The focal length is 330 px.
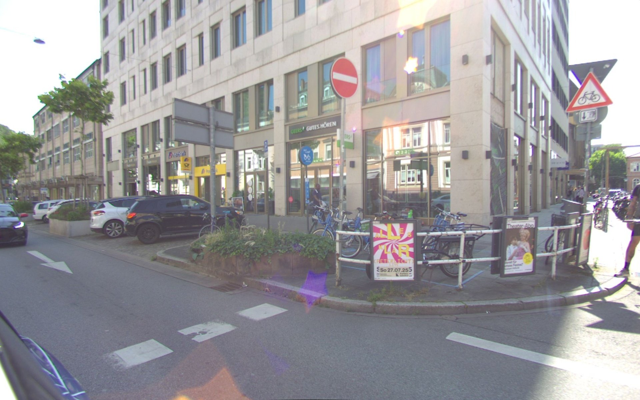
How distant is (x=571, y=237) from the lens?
6.13 metres

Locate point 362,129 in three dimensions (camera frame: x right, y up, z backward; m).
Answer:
(2.15, 3.03, -14.94)

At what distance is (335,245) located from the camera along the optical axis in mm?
6422

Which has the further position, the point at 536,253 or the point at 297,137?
the point at 297,137

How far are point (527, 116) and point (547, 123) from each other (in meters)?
8.17

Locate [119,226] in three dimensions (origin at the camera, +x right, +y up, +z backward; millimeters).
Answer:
(-8003, -1090, -13640)

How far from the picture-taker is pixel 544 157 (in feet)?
78.9

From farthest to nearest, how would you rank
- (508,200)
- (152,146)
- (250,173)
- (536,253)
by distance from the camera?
(152,146) → (250,173) → (508,200) → (536,253)

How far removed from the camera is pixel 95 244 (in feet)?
40.4

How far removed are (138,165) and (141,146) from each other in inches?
69.9

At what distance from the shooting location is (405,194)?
3913 cm

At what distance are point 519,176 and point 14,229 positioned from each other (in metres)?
22.7

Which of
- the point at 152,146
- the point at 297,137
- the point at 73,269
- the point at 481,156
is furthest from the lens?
the point at 152,146

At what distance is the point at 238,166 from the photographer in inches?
843

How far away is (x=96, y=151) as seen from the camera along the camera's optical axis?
127ft

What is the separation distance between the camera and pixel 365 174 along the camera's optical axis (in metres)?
15.0

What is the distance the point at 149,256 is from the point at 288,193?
9662 millimetres

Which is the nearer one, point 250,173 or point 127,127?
point 250,173

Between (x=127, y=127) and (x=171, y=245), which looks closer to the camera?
(x=171, y=245)

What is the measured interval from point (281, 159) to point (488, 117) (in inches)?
403

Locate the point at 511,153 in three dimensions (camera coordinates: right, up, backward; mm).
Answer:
(8726, 1965, -14804)

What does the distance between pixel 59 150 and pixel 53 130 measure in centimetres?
415

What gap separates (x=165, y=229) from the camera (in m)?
11.6
